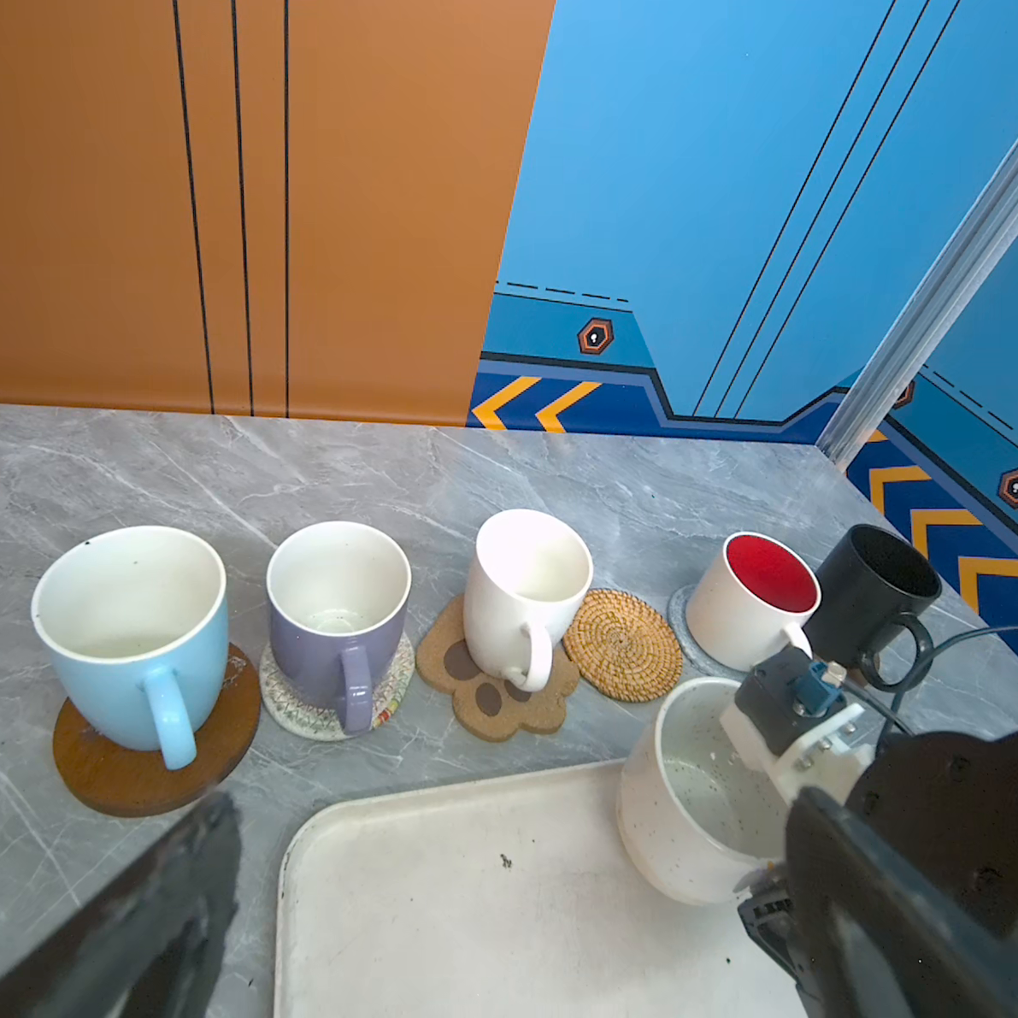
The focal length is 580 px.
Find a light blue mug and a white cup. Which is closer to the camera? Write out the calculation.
Light blue mug: pixel (128, 606), depth ≈ 33.6 cm
White cup: pixel (532, 563), depth ≈ 43.8 cm
Depths: 33.6 < 43.8
Closer: light blue mug
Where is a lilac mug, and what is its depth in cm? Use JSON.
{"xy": [339, 571], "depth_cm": 40.9}
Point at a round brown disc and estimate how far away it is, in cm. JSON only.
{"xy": [618, 642], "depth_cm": 49.2}
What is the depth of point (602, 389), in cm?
72.9
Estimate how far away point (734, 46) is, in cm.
52.2
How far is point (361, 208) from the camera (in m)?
0.52
